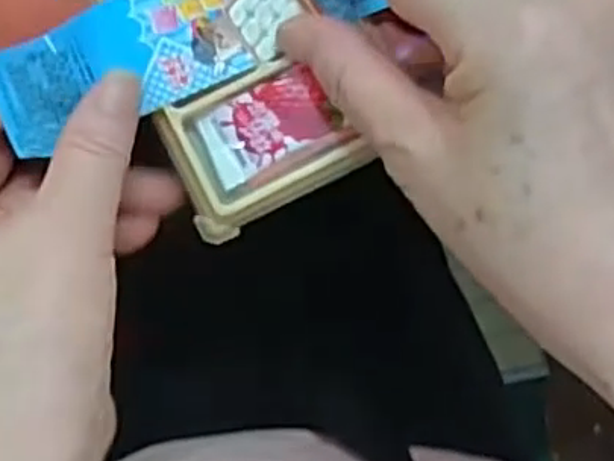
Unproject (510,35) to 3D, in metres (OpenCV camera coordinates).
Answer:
(0.049, -0.047, 0.223)

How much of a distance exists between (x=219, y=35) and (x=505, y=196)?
106 mm

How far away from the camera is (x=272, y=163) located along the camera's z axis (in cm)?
28.5

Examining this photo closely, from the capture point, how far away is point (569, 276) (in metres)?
0.231

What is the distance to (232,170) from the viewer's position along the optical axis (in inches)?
11.35

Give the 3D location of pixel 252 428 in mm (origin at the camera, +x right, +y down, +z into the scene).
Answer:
(-26, 90, 413)

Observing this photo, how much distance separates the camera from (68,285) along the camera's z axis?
0.772 ft

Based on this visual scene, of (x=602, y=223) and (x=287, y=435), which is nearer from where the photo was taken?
(x=602, y=223)

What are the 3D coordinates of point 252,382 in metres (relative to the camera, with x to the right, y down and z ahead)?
(-0.026, 0.070, 0.415)

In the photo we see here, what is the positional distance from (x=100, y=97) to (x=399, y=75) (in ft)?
0.293

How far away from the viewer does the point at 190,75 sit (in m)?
0.279

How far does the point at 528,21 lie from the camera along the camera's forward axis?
222 mm

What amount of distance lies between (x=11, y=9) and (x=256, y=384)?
206mm

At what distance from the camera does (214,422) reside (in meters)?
0.414

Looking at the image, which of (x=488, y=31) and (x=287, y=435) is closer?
(x=488, y=31)

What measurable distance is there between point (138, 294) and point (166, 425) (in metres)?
0.061

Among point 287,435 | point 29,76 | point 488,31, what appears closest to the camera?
point 488,31

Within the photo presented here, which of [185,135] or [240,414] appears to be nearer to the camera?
[185,135]

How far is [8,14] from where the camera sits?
0.934 feet

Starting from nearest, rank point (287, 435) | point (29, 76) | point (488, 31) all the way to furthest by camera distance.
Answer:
point (488, 31)
point (29, 76)
point (287, 435)

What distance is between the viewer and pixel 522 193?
0.227 metres

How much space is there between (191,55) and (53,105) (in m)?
0.046

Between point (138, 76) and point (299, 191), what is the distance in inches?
2.50
